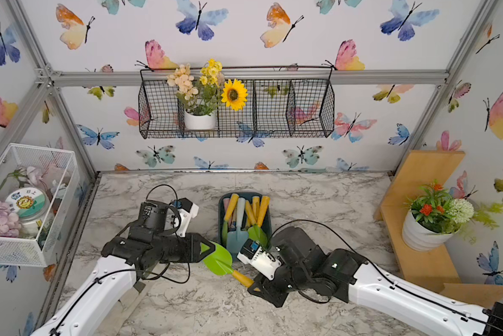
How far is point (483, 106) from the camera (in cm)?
84.0
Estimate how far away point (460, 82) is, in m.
0.937
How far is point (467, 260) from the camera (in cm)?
90.3
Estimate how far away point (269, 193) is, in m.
1.182
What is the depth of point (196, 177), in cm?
122.5
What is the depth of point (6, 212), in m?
0.632
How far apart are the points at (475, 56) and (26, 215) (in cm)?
118.7
